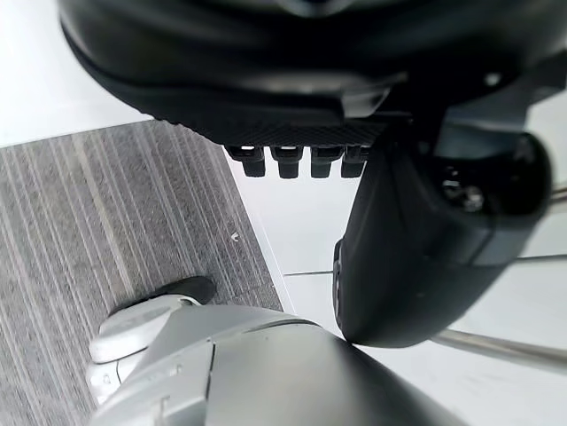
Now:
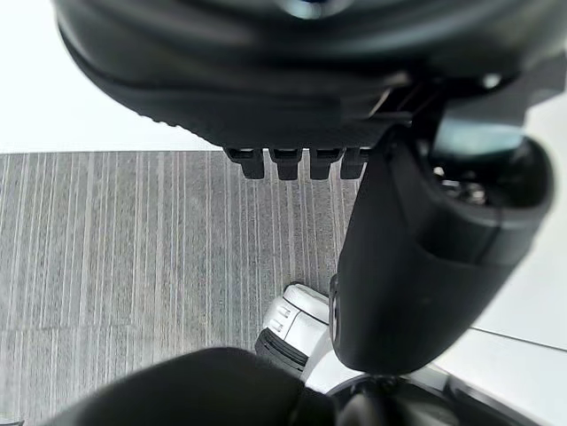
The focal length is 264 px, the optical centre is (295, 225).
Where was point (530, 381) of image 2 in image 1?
hidden
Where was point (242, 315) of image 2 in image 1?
[69, 354]
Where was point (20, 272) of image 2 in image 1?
out of view
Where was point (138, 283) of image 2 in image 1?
out of view
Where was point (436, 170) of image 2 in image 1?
moved
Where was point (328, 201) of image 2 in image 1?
[148, 183]
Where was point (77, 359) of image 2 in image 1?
out of view
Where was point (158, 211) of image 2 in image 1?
out of view
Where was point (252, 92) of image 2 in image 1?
on the gripper
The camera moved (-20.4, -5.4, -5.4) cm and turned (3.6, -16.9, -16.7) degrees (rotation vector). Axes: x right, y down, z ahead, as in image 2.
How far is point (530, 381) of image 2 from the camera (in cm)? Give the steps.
Same point in image 1: hidden, so can't triangulate
Depth by eye ≈ 35.8 cm
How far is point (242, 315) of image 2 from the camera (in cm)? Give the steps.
Same point in image 1: (69, 354)
Lens distortion: small
Corrected for the turn = (69, 354) rotated by (-3.6, 16.9, 16.7) degrees = (152, 299)
Parallax in x = 152 − 242 = -90 px
Pixels from centre = 152 − 295 = -143 px
Depth = (focal length × move right − pixels from centre × move ahead) / parallax = (264 × (-20.4) − (-143) × (-5.4)) / (-90) = (-5385.6 − 772.2) / (-90) = -6157.8 / (-90) = 68.4 cm
